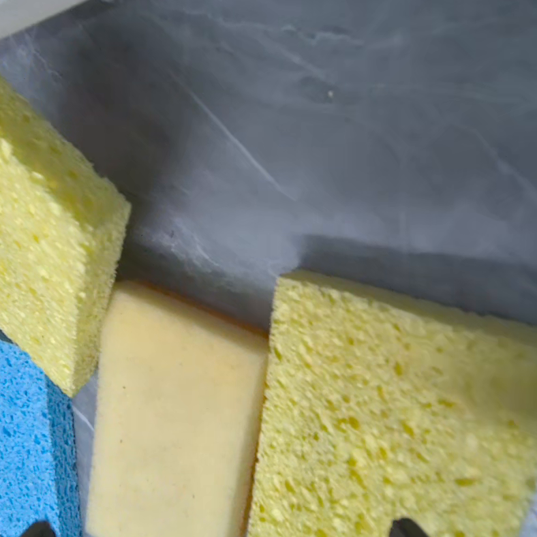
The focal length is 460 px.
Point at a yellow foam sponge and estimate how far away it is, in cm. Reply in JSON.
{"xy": [415, 394], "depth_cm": 12.7}
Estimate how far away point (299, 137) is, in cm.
14.7
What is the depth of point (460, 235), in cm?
12.8
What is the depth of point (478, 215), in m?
0.12
